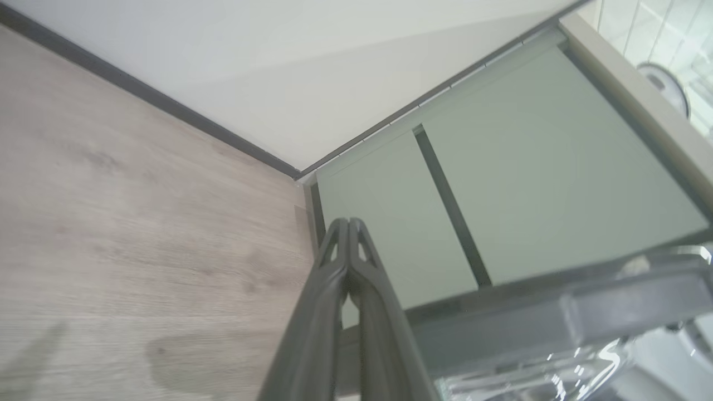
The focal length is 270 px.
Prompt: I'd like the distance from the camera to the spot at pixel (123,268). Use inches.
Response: Its depth is about 18.7 in.

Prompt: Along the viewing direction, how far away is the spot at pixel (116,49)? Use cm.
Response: Depth: 59.1 cm.

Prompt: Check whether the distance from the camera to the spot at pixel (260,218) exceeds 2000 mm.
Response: No

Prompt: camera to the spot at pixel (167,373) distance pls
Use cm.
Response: Depth: 45.0 cm.

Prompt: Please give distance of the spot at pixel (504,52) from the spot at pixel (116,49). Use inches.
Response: ~37.5 in

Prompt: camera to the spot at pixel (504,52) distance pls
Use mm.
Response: Somewhere near 709 mm.

